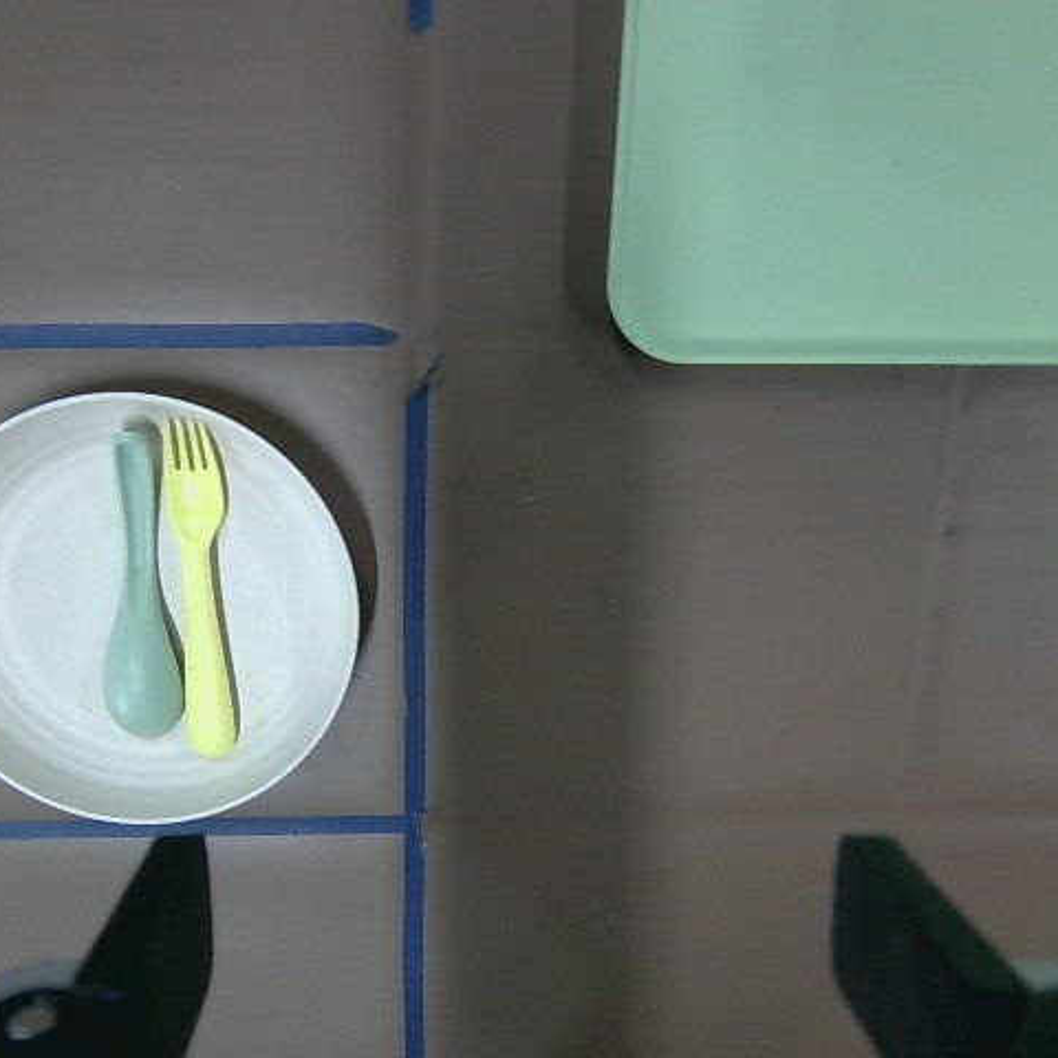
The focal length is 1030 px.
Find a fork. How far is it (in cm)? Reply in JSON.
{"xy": [197, 501], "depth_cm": 46.7}
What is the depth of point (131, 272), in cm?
44.9
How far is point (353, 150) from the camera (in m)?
0.433
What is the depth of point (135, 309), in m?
0.453
